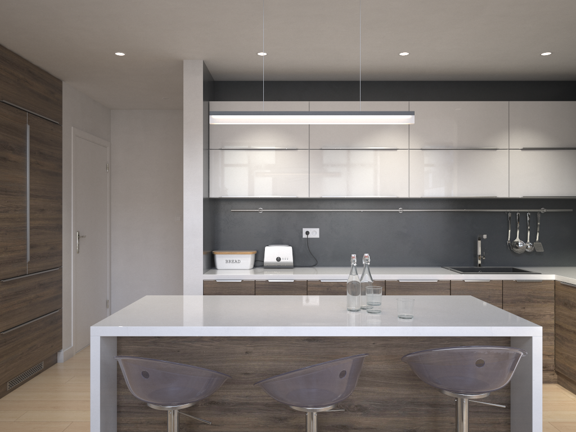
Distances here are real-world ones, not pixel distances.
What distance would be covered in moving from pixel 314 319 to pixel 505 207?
2.95m

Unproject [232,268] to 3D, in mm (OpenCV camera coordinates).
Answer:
(-469, 436, 4181)

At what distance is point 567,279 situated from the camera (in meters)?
3.65

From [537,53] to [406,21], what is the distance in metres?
1.25

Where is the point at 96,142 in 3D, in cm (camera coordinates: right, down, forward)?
(-199, -77, 519)

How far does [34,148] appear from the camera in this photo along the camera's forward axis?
12.9 ft

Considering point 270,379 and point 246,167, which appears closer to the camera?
point 270,379

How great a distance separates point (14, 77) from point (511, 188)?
3945mm

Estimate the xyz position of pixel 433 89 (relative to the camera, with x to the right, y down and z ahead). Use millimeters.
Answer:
(1296, -1126, 4429)

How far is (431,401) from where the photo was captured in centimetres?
223

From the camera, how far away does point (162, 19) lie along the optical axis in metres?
3.05

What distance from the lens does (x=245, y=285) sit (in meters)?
3.83

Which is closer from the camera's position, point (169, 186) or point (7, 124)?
point (7, 124)

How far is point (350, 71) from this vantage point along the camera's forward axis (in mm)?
4134

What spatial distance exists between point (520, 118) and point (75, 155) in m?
3.95

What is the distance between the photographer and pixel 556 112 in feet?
13.5

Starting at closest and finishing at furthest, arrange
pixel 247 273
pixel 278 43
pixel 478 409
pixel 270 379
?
pixel 270 379 < pixel 478 409 < pixel 278 43 < pixel 247 273

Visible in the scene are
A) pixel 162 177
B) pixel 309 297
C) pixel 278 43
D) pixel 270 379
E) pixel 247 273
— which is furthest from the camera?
pixel 162 177

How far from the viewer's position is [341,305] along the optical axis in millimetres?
2518

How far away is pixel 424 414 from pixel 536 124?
2879mm

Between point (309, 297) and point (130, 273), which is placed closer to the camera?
point (309, 297)

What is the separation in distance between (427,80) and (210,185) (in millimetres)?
2115

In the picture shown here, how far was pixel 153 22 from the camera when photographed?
10.1 feet
